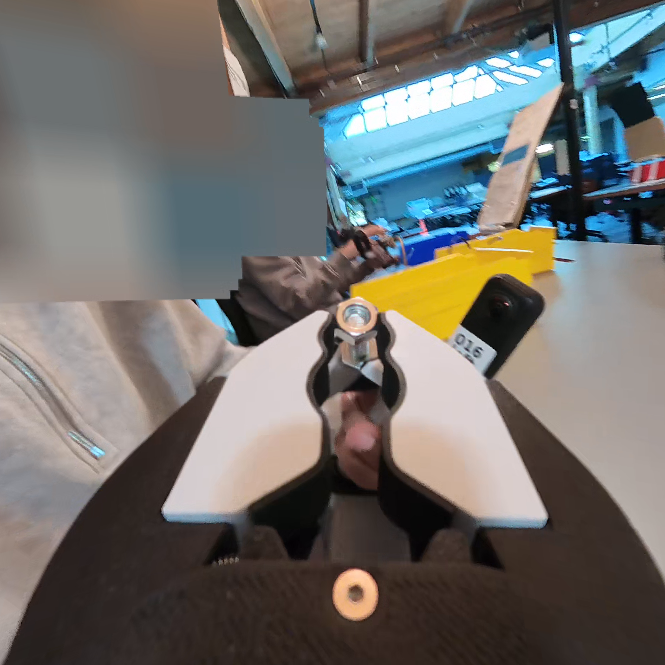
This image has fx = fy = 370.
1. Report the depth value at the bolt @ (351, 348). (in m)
0.151
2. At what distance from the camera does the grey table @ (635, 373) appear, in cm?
36.0
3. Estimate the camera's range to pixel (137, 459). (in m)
0.075
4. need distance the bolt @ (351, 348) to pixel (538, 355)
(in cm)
40.4
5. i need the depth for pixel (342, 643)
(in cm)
4.5
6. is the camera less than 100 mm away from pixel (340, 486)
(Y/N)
N.
